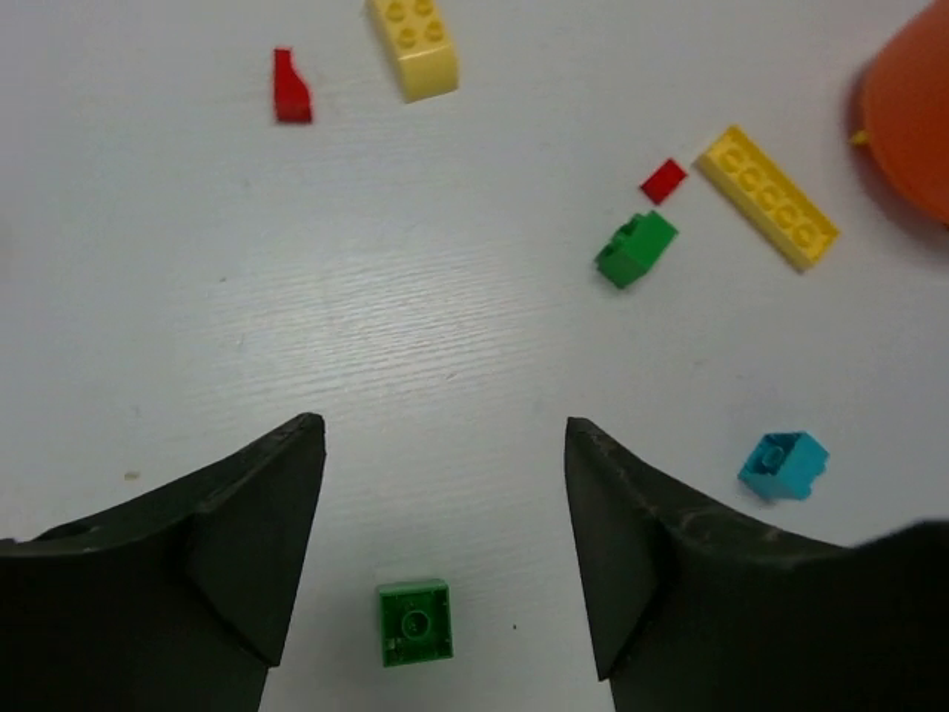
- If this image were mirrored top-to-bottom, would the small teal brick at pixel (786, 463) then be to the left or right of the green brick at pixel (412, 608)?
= right
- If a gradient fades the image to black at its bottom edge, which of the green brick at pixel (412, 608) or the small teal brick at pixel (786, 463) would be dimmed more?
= the green brick
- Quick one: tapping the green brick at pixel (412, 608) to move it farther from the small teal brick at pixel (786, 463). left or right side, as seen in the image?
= right
